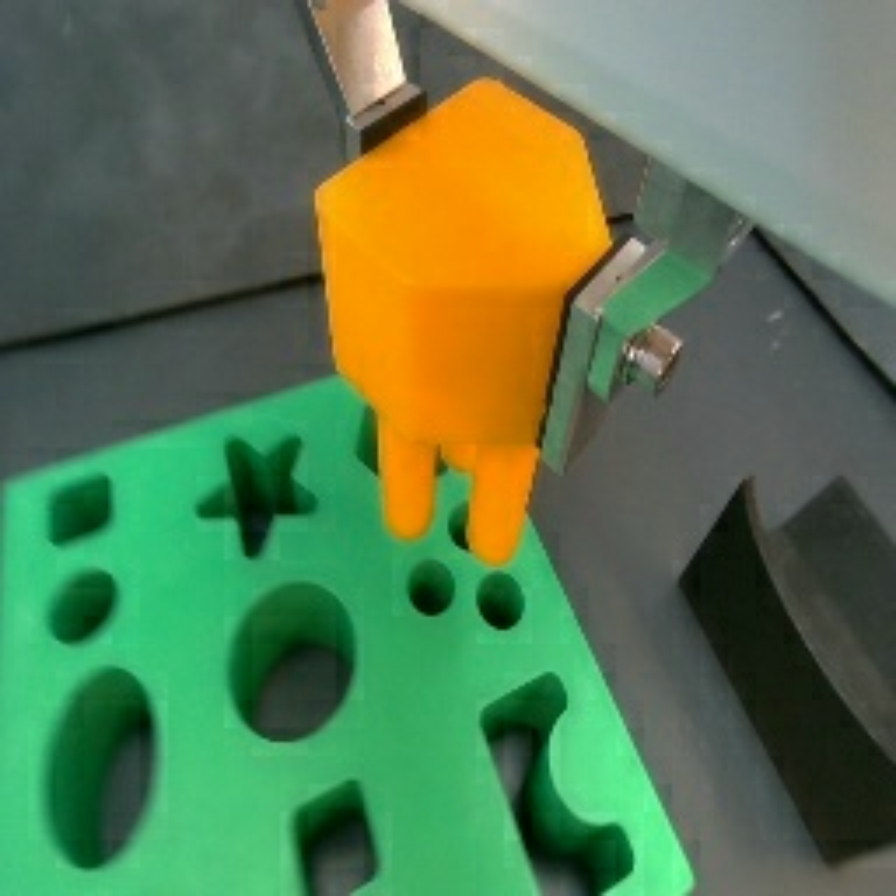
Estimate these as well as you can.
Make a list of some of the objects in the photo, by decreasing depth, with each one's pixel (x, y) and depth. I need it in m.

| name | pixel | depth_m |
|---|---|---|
| black curved block | [799, 617] | 0.246 |
| green shape sorting board | [152, 586] | 0.237 |

